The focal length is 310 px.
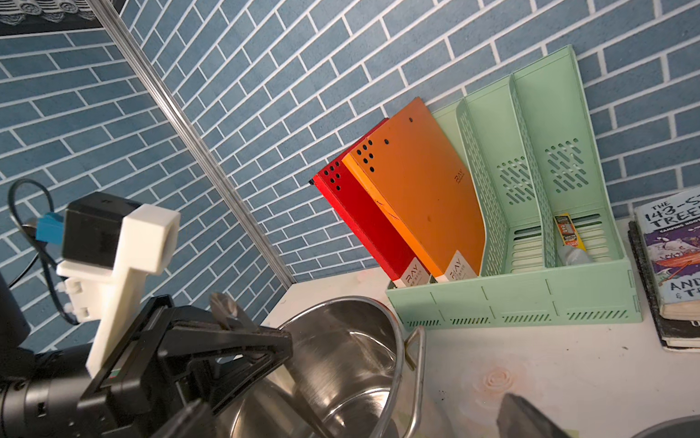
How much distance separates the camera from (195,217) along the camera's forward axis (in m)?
0.88

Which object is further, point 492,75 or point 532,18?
point 492,75

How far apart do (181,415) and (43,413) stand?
16.4 cm

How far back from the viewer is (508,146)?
1.784ft

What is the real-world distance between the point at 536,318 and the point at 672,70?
14.49 inches

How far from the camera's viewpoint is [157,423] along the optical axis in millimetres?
77

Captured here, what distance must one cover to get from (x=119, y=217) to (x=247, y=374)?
0.411 feet

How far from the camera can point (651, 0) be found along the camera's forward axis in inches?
16.45

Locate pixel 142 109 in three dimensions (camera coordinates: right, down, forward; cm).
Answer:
(-56.7, -27.5, 84.8)

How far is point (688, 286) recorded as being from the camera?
1.097 ft

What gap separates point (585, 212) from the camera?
0.54 meters

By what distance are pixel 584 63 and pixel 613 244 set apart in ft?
0.85

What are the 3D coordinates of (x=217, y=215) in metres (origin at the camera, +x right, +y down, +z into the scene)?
(-0.404, -0.007, 0.934)

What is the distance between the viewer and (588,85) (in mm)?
492

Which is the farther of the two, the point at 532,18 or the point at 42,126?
the point at 42,126

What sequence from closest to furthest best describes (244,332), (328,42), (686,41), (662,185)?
1. (244,332)
2. (686,41)
3. (662,185)
4. (328,42)

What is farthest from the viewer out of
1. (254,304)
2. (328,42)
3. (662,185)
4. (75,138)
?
(254,304)

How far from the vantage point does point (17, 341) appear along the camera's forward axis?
182 mm

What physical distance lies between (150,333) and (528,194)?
1.981 ft

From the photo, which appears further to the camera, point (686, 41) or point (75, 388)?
point (686, 41)

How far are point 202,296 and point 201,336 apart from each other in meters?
0.74

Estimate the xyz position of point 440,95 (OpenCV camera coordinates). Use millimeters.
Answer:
(173, -217, 601)

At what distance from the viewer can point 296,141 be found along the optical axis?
796 millimetres
